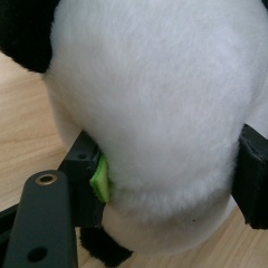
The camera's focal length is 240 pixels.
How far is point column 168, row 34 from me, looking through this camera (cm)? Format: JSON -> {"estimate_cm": 6.9}
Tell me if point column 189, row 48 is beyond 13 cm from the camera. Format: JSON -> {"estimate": false}
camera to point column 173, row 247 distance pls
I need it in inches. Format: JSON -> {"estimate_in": 3.8}
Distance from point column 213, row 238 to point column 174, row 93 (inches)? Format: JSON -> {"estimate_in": 5.7}
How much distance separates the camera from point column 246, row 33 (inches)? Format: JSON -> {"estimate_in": 3.6}
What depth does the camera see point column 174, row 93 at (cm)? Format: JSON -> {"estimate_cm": 7.3}
